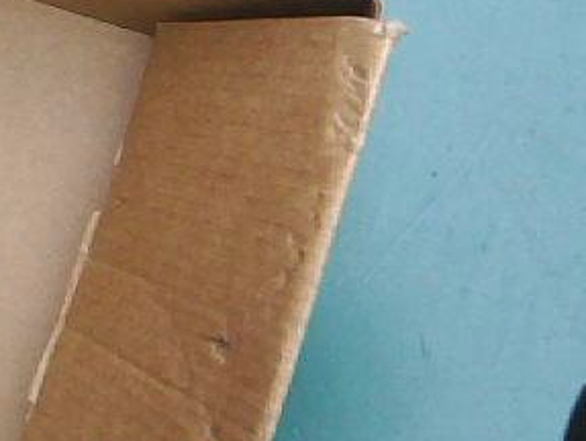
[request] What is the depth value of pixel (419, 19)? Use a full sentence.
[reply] Measured from the camera, pixel (419, 19) is 32.9 cm away.
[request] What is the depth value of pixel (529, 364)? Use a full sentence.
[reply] Measured from the camera, pixel (529, 364) is 32.3 cm away.
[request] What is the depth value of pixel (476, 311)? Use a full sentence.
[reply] Measured from the camera, pixel (476, 311) is 32.3 cm away.
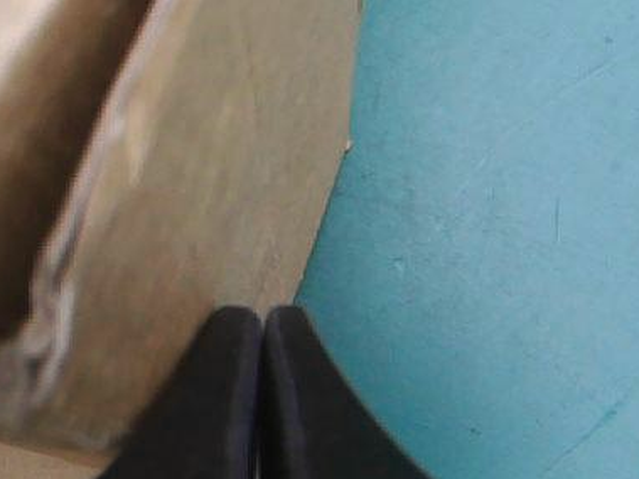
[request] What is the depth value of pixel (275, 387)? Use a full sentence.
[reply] Measured from the camera, pixel (275, 387) is 9.8 cm away.
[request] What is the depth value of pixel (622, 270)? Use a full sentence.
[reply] Measured from the camera, pixel (622, 270) is 24.3 cm away.
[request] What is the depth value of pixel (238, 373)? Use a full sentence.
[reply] Measured from the camera, pixel (238, 373) is 9.8 cm away.
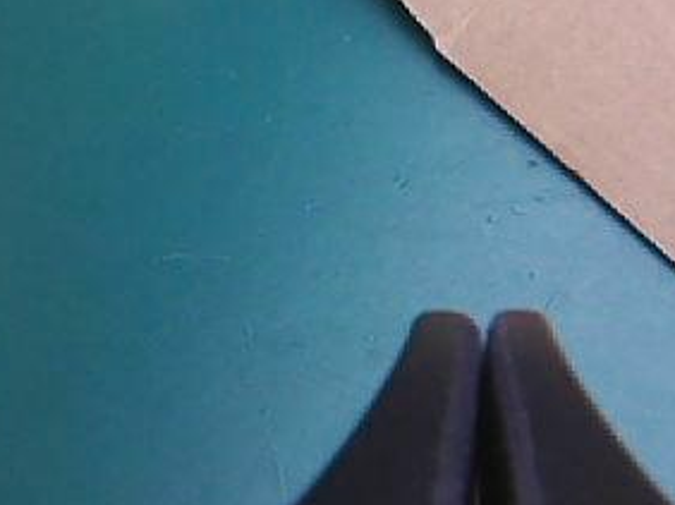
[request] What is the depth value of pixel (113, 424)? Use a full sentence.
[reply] Measured from the camera, pixel (113, 424) is 24.0 cm away.
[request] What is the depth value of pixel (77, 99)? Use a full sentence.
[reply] Measured from the camera, pixel (77, 99) is 26.3 cm away.
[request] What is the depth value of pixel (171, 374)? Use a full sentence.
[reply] Measured from the camera, pixel (171, 374) is 24.2 cm away.
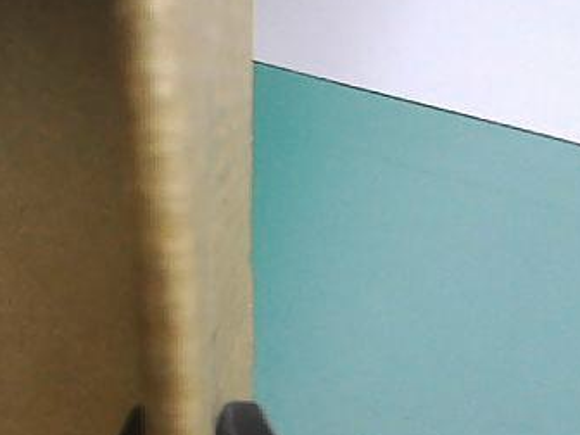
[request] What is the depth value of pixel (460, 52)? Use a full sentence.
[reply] Measured from the camera, pixel (460, 52) is 60.8 cm away.
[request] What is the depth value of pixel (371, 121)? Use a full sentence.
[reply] Measured from the camera, pixel (371, 121) is 58.0 cm away.
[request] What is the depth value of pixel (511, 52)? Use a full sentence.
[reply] Measured from the camera, pixel (511, 52) is 60.8 cm away.
